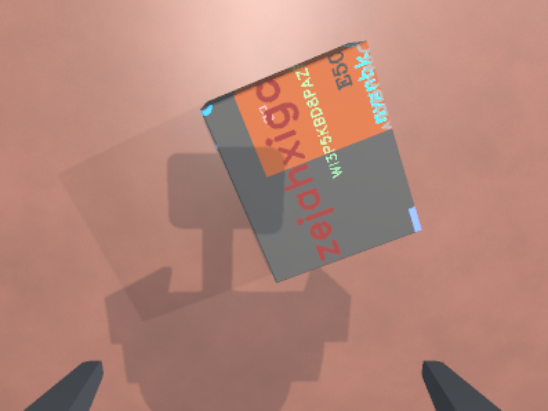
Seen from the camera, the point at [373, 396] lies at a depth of 287 mm.
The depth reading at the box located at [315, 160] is 196 mm.
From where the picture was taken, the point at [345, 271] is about 255 mm away.
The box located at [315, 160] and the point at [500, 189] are 118 mm apart.
